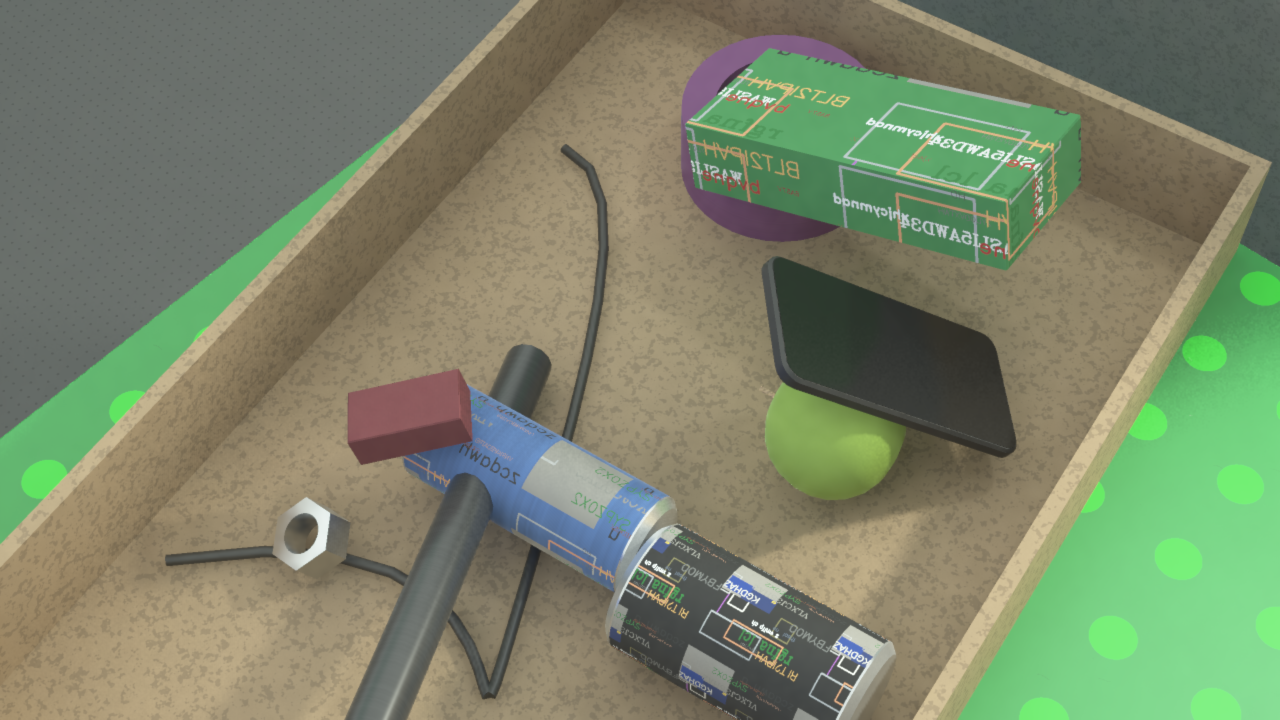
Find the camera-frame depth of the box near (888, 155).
Somewhere near 0.925 m.

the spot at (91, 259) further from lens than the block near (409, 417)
Yes.

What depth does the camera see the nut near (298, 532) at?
The nut near (298, 532) sits about 0.930 m away.

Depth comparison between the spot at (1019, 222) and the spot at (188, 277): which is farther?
That's the spot at (188, 277).

